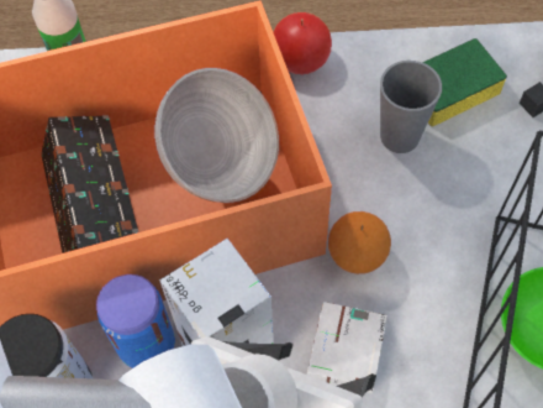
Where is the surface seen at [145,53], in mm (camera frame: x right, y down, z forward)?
(-149, -177, 1005)

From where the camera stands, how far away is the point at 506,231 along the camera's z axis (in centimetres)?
103.5

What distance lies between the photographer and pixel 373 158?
3.570ft

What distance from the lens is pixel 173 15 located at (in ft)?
6.573

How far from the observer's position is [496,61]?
1.159 m

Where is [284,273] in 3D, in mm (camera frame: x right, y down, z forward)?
(16, 84, 1014)

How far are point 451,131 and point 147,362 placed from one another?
67.3 centimetres

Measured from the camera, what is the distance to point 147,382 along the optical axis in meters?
0.542

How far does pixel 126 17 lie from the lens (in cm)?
200.2

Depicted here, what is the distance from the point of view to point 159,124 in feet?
2.985

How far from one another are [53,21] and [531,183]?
23.77 inches

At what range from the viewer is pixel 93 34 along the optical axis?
6.499 ft

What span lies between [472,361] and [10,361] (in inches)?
19.69

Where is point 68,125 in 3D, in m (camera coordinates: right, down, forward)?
(-0.240, -0.093, 1.010)

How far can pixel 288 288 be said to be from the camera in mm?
1005
